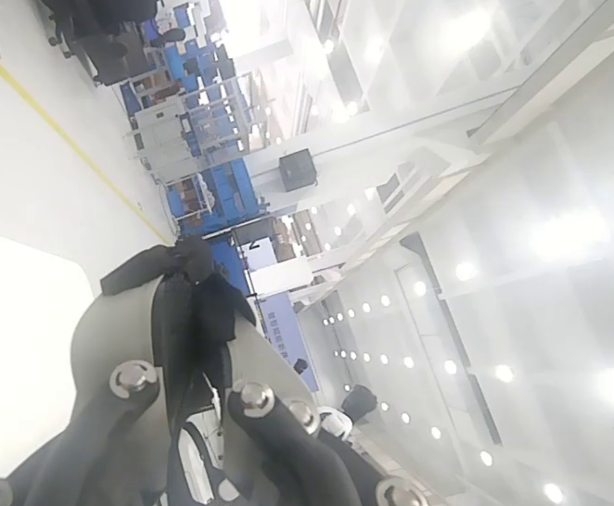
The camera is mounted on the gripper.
Question: Determine whether point (393, 254) is positioned farther from the camera than point (571, 335). Answer in JSON.
Answer: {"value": true}

Question: How far does point (611, 94) lie from the point of view of this shot in feet? Answer in JSON.
Answer: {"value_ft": 15.3}

Question: Which has the larger distance to the camera, point (326, 102) or point (93, 70)? Answer in JSON.
Answer: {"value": "point (326, 102)"}

